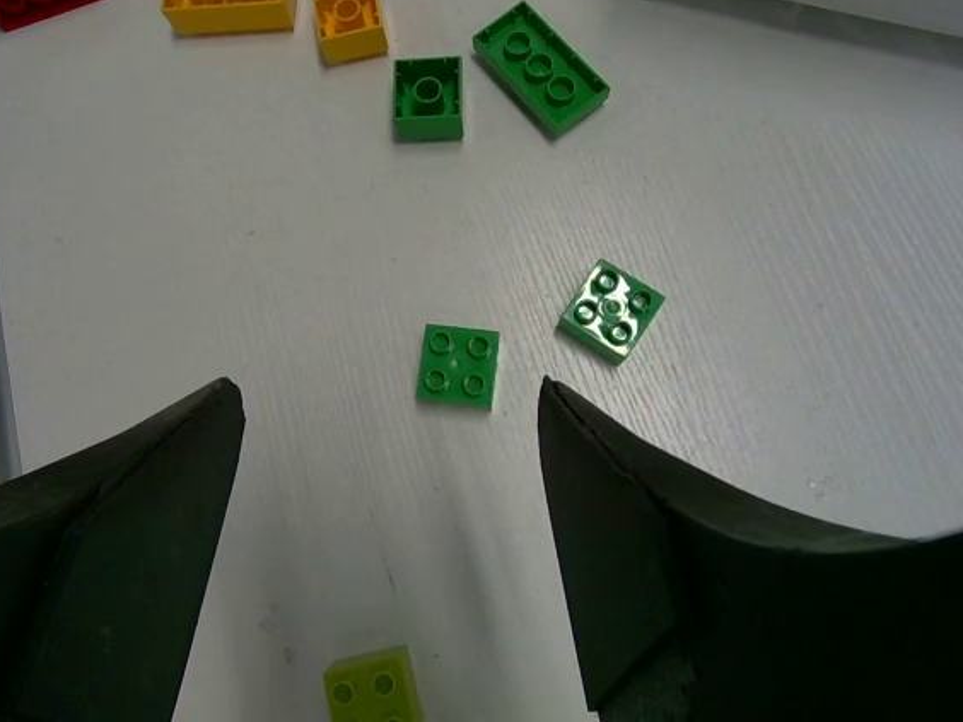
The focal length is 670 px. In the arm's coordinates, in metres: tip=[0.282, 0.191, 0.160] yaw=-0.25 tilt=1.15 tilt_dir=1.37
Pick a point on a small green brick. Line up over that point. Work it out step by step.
Small green brick: at (373, 687)
Going straight down, the gripper lands at: (436, 449)
Gap right in the picture ~ -0.023 m
Gap up in the picture ~ -0.093 m
Picture right, in the arm's axes = (cos(yaw), sin(yaw)) = (cos(-0.25), sin(-0.25)) = (0.969, -0.247)
Picture up, in the arm's axes = (-sin(yaw), cos(yaw)) = (0.247, 0.969)
Move = gap right * picture right + gap up * picture up = -0.023 * (0.969, -0.247) + (-0.093) * (0.247, 0.969) = (-0.045, -0.084) m
Target = tip + move = (0.282, 0.191) + (-0.045, -0.084) = (0.237, 0.107) m
Distance to move = sqrt((-0.045)**2 + (-0.084)**2) = 0.095 m
Lined up to begin with (within 0.02 m)? 0.095 >= 0.02, so no
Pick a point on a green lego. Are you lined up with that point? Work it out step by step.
Green lego: at (612, 311)
Going straight down, the gripper lands at: (436, 449)
Gap right in the picture ~ 0.074 m
Gap up in the picture ~ 0.054 m
Picture right, in the arm's axes = (cos(yaw), sin(yaw)) = (cos(-0.25), sin(-0.25)) = (0.969, -0.247)
Picture up, in the arm's axes = (-sin(yaw), cos(yaw)) = (0.247, 0.969)
Move = gap right * picture right + gap up * picture up = 0.074 * (0.969, -0.247) + 0.054 * (0.247, 0.969) = (0.085, 0.034) m
Target = tip + move = (0.282, 0.191) + (0.085, 0.034) = (0.367, 0.225) m
Distance to move = sqrt(0.085**2 + 0.034**2) = 0.092 m
Lined up (within 0.02 m)? 0.092 >= 0.02, so no
